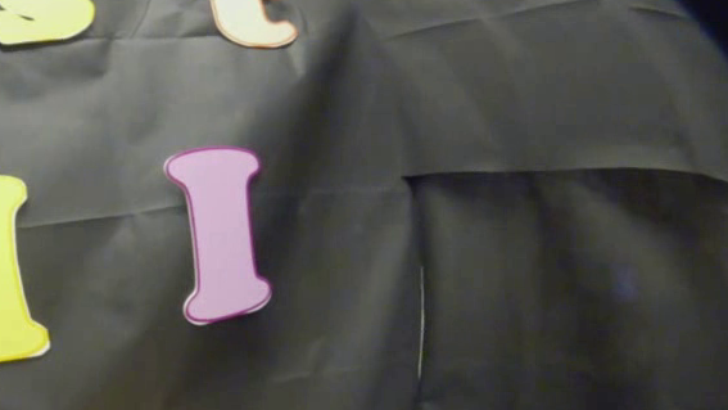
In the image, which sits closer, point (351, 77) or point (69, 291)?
point (69, 291)

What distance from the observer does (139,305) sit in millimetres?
656

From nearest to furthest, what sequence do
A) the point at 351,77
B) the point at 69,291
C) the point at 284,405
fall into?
1. the point at 69,291
2. the point at 284,405
3. the point at 351,77

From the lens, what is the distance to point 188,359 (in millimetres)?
702

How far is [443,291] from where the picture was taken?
3.566ft

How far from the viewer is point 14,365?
1.550 ft

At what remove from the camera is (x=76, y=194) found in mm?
630

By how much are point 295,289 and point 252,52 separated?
69.5cm

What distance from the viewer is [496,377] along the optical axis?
957 millimetres

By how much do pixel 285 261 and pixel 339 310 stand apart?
0.676 feet

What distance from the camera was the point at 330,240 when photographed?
1010mm

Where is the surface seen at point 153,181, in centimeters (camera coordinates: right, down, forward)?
(-40.3, -6.5, 73.8)

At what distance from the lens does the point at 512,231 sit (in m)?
1.019

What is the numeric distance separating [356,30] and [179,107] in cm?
72.3

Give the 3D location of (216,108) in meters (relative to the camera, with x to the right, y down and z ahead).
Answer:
(-0.308, -0.257, 0.879)

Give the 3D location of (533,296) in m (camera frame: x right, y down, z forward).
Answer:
(0.438, 0.211, 0.957)

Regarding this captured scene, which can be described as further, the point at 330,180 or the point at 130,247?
the point at 330,180

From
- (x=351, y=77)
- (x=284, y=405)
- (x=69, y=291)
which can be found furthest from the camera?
(x=351, y=77)

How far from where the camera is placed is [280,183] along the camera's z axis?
37.12 inches

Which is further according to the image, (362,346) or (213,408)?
(362,346)

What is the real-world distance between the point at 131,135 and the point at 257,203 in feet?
1.037

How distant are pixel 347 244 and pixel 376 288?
0.147 meters

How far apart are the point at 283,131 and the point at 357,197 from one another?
0.876 ft
